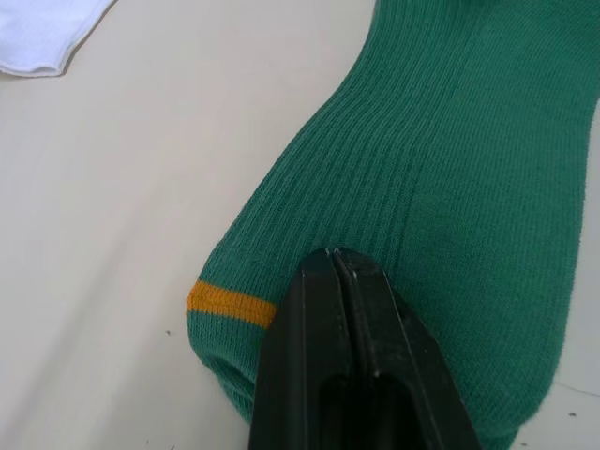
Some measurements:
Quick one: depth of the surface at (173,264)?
About 12.0 centimetres.

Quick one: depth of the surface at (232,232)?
About 9.7 centimetres.

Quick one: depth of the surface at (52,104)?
About 17.6 centimetres.

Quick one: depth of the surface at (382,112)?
About 12.0 centimetres.

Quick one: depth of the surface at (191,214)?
About 12.9 centimetres.

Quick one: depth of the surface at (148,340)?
About 10.7 centimetres.

